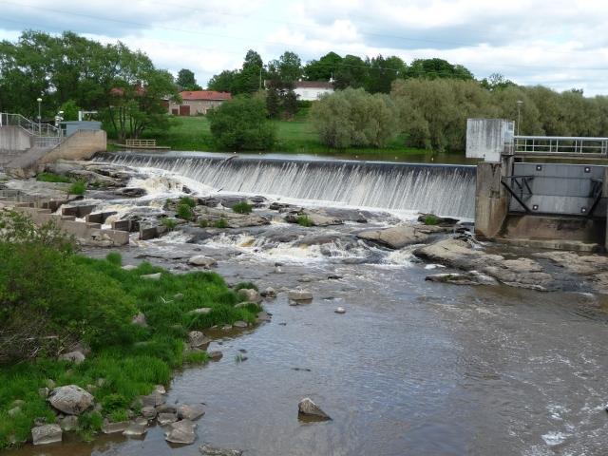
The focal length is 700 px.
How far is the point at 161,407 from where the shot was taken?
1240 centimetres

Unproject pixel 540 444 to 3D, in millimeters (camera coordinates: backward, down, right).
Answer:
(-11609, 3570, 3900)

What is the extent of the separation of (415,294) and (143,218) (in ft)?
48.3

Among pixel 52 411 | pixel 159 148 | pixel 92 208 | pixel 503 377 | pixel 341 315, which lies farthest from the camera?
pixel 159 148

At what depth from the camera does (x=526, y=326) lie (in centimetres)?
1770

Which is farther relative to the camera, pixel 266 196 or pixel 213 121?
pixel 213 121

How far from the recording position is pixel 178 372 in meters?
14.2

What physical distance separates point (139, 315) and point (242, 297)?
3392mm

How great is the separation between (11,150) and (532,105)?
4470 centimetres

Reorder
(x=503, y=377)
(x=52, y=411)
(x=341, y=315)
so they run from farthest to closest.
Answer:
(x=341, y=315) → (x=503, y=377) → (x=52, y=411)

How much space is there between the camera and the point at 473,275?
2247cm

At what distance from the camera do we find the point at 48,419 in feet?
37.8

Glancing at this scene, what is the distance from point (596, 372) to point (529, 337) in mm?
2336

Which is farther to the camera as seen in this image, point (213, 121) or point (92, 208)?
point (213, 121)

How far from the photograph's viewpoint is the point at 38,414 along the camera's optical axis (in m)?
11.6

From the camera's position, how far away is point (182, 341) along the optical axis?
15453 mm

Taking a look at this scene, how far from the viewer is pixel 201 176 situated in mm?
42250

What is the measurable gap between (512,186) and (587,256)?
5.19 metres

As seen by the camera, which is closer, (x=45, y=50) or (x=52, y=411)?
(x=52, y=411)

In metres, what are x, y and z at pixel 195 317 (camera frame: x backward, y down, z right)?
(-16.88, 2.16, -2.61)

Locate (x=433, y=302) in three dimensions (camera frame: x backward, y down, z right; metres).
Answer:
(-19.78, 2.10, 3.65)

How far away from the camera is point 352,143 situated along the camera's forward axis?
63.2m

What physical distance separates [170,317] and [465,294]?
8902mm
